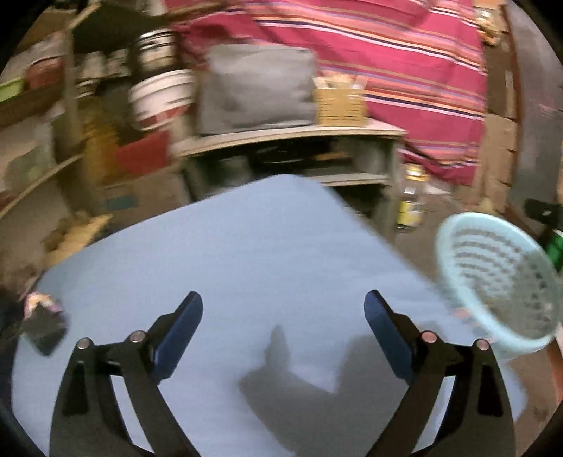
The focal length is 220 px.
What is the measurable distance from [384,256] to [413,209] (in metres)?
0.881

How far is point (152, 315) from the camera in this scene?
8.08 inches

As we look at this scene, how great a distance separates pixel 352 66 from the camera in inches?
29.18

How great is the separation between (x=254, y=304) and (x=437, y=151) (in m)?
1.336

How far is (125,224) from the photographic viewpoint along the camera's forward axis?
2.137 feet

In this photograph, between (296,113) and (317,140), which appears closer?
(296,113)

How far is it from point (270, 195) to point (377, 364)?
32.6 centimetres

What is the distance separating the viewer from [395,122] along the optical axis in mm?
895

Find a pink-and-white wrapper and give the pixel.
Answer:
(42,298)

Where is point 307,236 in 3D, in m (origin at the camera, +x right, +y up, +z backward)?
(0.034, -0.007, -0.289)

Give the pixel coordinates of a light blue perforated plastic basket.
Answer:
(493, 281)

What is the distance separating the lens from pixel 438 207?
1.168 meters

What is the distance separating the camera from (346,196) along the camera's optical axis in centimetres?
99.5

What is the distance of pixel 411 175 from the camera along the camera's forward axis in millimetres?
888

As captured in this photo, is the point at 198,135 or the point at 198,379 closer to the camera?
the point at 198,379

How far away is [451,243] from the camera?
0.207 m

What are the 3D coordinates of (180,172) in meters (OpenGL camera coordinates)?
(-0.334, 0.191, -0.638)

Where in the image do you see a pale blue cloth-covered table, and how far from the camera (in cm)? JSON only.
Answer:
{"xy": [246, 253], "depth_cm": 27.6}

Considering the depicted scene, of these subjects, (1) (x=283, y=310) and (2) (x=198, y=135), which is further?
(2) (x=198, y=135)

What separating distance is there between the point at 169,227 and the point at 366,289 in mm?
332
